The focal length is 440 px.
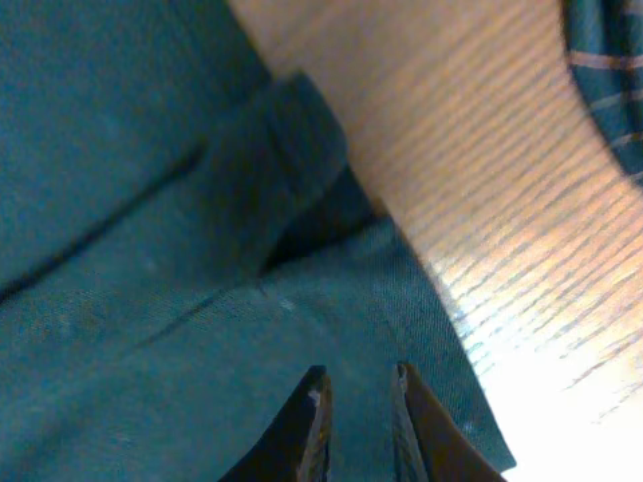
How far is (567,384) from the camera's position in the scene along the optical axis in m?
0.143

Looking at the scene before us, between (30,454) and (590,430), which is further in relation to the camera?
(30,454)

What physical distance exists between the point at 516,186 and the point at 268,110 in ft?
0.276

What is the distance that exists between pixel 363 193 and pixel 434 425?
0.088 meters

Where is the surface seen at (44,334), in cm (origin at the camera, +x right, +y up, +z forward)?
(-9.6, -3.3, 16.0)

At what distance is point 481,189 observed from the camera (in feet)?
0.452

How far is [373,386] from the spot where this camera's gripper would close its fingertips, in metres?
0.060

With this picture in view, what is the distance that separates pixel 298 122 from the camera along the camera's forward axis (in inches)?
5.54

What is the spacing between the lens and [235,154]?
0.477 feet

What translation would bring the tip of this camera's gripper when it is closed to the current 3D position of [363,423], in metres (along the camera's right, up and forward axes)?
(0.007, -0.030, 0.059)

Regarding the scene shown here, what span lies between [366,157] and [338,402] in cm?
8.5

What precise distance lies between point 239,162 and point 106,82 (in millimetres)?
51

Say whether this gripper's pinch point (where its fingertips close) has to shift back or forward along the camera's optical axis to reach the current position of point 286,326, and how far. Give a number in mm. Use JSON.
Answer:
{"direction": "forward", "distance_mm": 57}

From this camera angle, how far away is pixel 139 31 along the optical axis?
14.4 cm

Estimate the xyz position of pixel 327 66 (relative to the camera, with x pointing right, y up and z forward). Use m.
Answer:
(0.002, 0.056, 0.139)

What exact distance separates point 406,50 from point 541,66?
4.3cm

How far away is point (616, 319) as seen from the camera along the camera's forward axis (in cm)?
13.8

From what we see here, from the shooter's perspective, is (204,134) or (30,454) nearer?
(204,134)

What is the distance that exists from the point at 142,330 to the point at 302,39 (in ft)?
0.368

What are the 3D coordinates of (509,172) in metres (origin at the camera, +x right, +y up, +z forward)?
(0.061, 0.022, 0.136)

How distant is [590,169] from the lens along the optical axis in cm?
13.2

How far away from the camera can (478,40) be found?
0.432 ft

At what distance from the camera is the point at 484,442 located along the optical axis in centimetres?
14.9

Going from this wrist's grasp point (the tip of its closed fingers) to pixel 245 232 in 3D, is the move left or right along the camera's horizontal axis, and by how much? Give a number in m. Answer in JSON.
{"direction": "left", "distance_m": 0.033}

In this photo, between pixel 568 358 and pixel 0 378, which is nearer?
pixel 568 358
